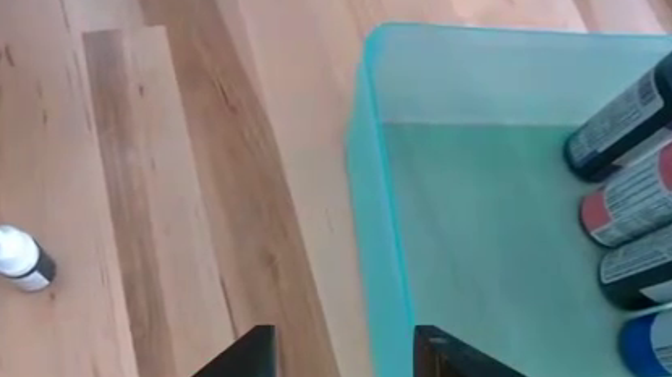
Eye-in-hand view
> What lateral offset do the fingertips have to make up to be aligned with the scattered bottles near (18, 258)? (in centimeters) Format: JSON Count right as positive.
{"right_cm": -12.0}
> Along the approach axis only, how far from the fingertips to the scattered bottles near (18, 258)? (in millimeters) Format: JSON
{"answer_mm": 94}
